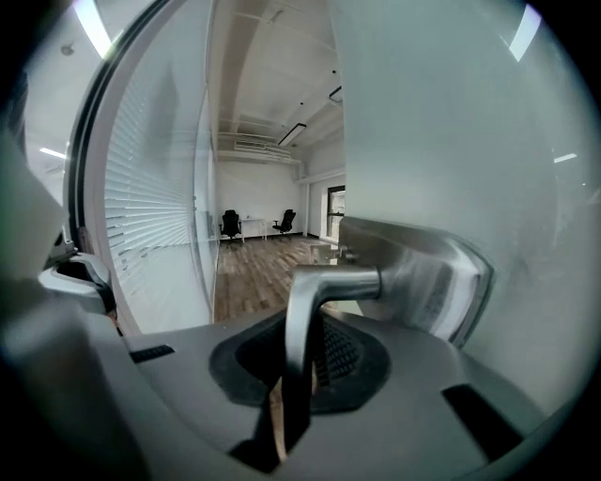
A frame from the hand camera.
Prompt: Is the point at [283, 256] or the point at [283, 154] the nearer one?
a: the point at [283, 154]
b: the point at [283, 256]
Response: b

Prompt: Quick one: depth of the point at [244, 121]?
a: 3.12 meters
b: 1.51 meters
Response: a

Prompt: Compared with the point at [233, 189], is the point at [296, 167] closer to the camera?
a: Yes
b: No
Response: b

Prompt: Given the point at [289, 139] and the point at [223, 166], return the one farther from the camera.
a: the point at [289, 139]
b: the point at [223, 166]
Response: b

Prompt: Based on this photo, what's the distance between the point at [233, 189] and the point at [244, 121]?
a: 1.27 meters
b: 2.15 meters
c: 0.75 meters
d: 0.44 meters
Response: b

